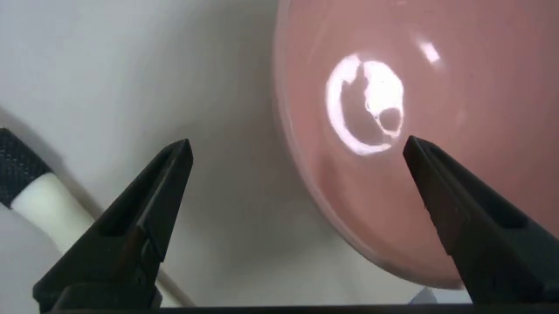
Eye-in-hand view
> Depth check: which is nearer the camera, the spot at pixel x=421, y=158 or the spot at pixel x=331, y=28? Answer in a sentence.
The spot at pixel x=421, y=158 sits closer.
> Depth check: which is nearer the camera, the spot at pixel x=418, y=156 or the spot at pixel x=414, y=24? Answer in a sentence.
The spot at pixel x=418, y=156 sits closer.
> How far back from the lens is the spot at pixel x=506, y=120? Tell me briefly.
Looks like 147 mm.
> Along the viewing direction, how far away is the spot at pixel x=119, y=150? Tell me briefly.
Depth: 150 mm.
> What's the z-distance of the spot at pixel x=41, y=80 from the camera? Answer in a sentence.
I'd say 142 mm.
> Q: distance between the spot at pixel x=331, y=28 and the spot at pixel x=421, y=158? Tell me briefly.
About 83 mm, straight-line.
